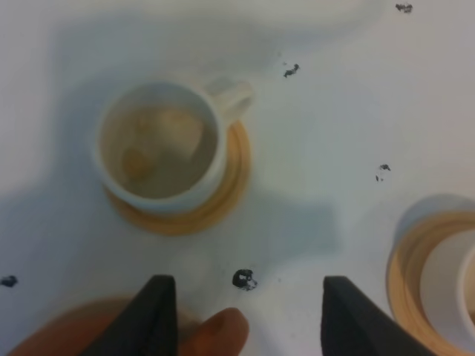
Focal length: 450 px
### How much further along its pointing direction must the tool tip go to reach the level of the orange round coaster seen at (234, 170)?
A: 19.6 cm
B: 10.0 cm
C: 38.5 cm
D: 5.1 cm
B

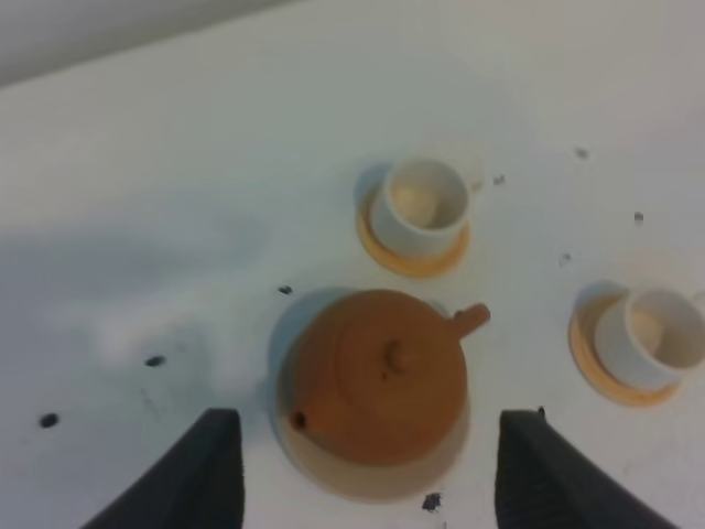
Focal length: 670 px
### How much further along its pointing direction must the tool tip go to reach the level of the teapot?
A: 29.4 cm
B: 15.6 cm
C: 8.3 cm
B

